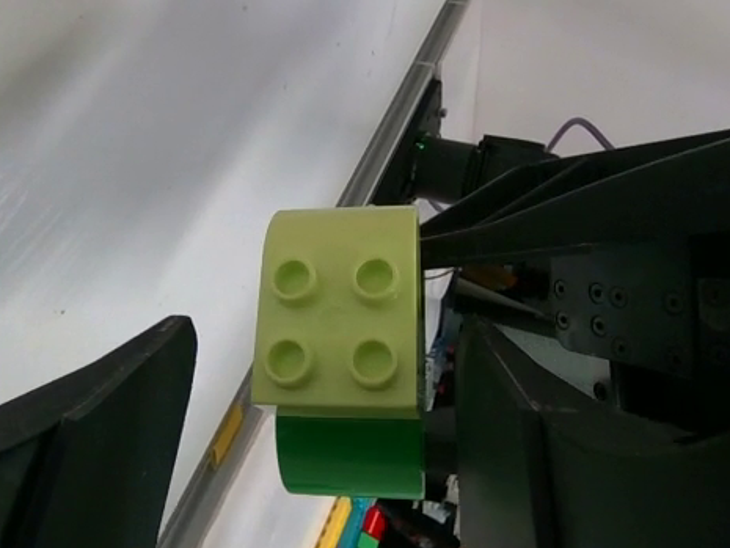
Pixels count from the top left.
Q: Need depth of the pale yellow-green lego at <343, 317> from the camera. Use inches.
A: Looks like 4.8 inches.
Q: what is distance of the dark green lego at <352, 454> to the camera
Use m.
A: Close to 0.132 metres.
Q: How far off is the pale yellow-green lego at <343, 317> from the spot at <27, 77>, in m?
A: ~0.133 metres
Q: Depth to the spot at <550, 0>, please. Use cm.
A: About 73.8 centimetres from the camera.
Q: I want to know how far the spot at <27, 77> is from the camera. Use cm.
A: It's roughly 17.9 centimetres from the lens.
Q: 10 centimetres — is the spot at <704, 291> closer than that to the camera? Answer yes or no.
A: no
